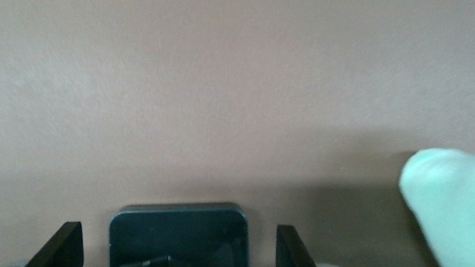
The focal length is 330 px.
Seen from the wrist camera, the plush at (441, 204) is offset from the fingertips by 12.2cm right.
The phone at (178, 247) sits 2.1cm from the gripper's fingertips.
